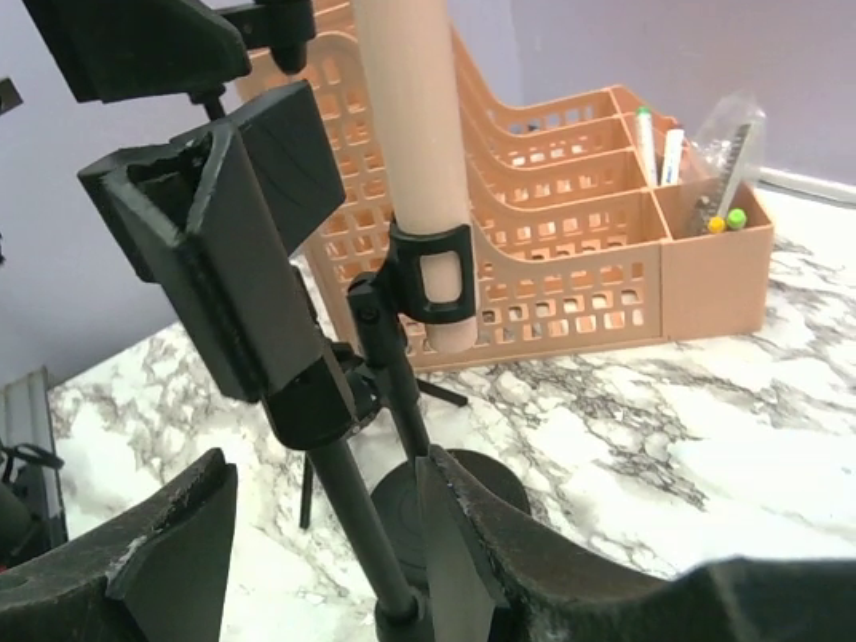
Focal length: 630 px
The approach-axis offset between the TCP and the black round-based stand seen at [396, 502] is 4.9 inches.
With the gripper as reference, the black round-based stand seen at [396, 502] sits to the right.
